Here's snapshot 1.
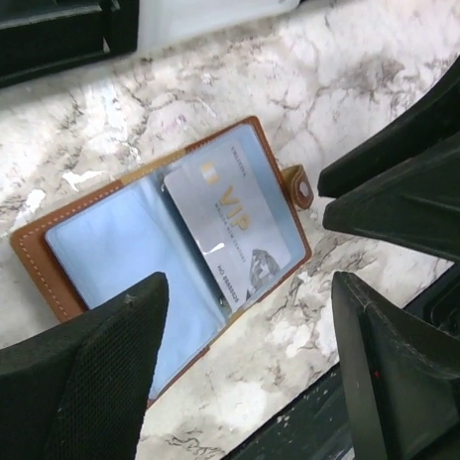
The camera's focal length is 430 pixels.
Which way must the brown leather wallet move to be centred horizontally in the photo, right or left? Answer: right
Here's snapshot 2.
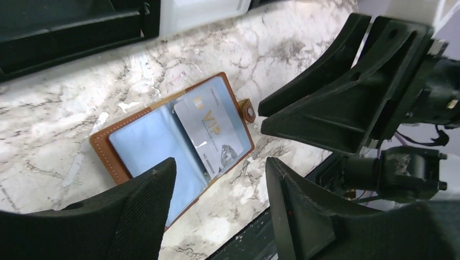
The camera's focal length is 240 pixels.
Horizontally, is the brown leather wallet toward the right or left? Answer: left
